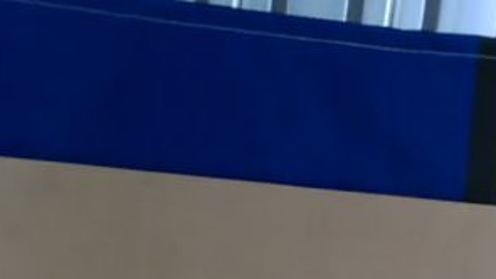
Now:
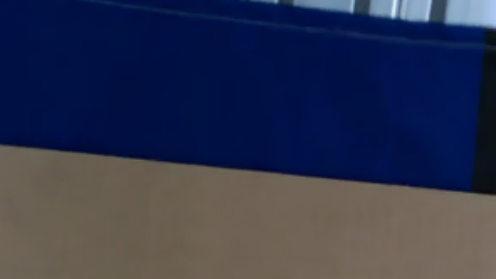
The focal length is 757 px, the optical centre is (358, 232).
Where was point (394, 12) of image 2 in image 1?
[387, 19]
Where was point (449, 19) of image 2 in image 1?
[442, 27]
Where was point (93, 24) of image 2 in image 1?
[84, 33]
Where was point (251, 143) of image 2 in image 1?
[244, 152]
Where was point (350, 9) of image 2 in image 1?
[343, 16]
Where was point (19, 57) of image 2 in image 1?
[10, 66]
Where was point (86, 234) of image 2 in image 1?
[79, 244]
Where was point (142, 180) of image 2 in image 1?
[135, 190]
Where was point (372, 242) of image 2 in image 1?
[365, 251]
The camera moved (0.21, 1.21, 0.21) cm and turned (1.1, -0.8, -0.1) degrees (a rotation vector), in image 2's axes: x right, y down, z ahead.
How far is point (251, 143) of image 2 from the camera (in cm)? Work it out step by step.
In image 1: (244, 152)
Lens distortion: small
Without the rotation = (244, 152) rotated by (-1.1, 0.8, 0.1) degrees = (255, 167)
Parallax in y = 167 - 143 = 24 px
Pixels from centre = 167 - 232 = -65 px
Depth = (focal length * move down - pixels from centre * move ahead) / parallax = (757 * 1.21 - (-65) * 0.21) / 24 = (915.97 - (-13.65)) / 24 = 929.62 / 24 = 38.7 cm
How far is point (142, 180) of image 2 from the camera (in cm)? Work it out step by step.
In image 1: (135, 190)
Lens distortion: small
Without the rotation = (135, 190) rotated by (-1.1, 0.8, 0.1) degrees = (147, 204)
Parallax in y = 204 - 180 = 24 px
Pixels from centre = 204 - 232 = -28 px
Depth = (focal length * move down - pixels from centre * move ahead) / parallax = (757 * 1.21 - (-28) * 0.21) / 24 = (915.97 - (-5.88)) / 24 = 921.85 / 24 = 38.4 cm
